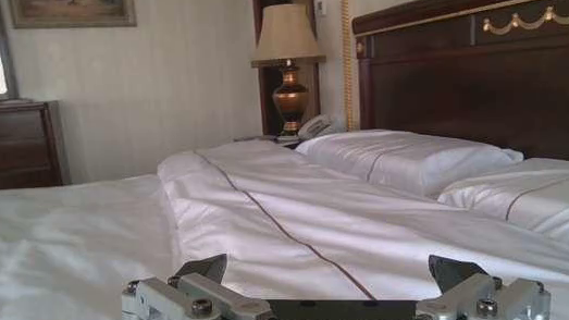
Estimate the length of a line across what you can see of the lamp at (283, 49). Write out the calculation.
Actual size ≈ 59.4 cm
Opposite edges: (267, 7), (306, 106)
Apparent size = √((306 - 267)² + (106 - 7)²) = 106 px
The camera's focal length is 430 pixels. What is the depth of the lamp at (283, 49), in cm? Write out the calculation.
Distance from the camera = focal length · actual size / apparent size = 430 · 59.4 / 106 = 241.0 cm
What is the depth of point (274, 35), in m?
2.339
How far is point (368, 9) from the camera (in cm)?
205.4
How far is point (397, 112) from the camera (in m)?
1.895
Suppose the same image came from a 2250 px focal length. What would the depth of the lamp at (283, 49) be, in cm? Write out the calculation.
Distance from the camera = focal length · actual size / apparent size = 2250 · 59.4 / 106 = 1260.8 cm
